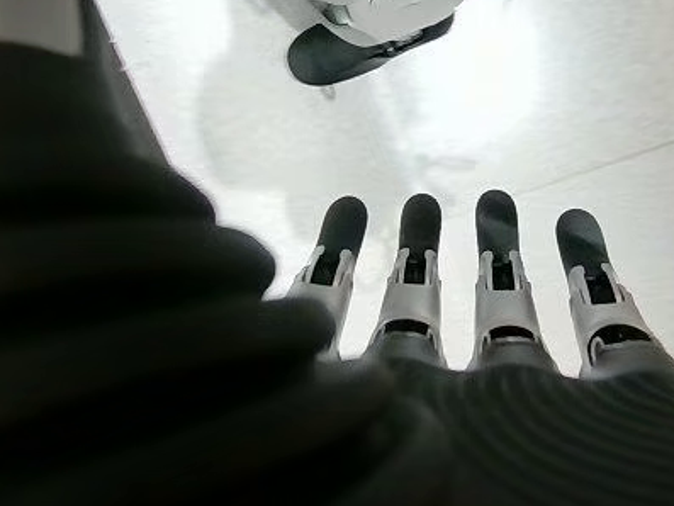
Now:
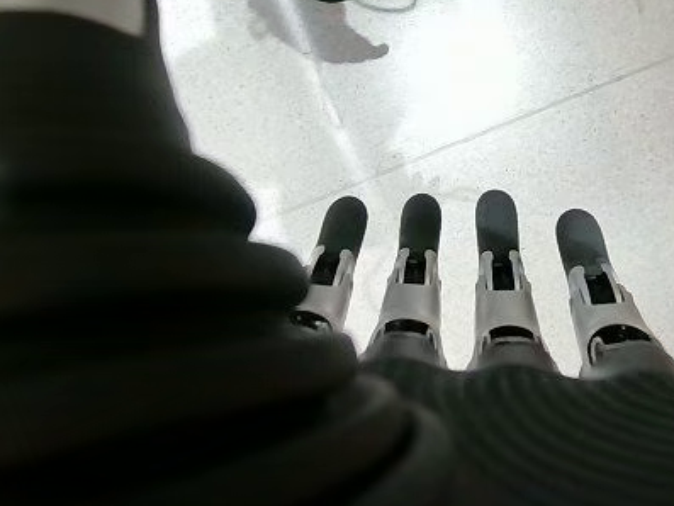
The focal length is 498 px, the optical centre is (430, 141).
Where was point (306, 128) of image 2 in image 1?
[381, 171]
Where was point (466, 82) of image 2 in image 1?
[542, 132]
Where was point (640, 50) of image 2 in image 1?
out of view
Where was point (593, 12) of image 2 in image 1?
out of view
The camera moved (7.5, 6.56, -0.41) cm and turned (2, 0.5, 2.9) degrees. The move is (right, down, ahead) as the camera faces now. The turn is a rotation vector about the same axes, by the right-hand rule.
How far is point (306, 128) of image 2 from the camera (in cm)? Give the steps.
In image 1: (381, 171)
Lens distortion: small
Without the rotation = (381, 171) rotated by (-2, -0.5, -2.9) degrees = (378, 191)
Shift in x = 378 - 306 = 72 px
Pixels from centre = 378 - 430 = -52 px
Depth = (focal length * move right - pixels from centre * move ahead) / shift = (498 * 7.5 - (-52) * (-0.41)) / 72 = (3735 - 21.32) / 72 = 3713.68 / 72 = 51.6 cm
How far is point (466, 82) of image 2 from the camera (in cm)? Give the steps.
In image 1: (542, 132)
Lens distortion: small
Without the rotation = (542, 132) rotated by (-2, -0.5, -2.9) degrees = (537, 144)
Shift in x = 537 - 466 = 71 px
Pixels from centre = 537 - 430 = 107 px
Depth = (focal length * move right - pixels from centre * move ahead) / shift = (498 * 7.5 - 107 * (-0.41)) / 71 = (3735 - (-43.87)) / 71 = 3778.87 / 71 = 53.2 cm
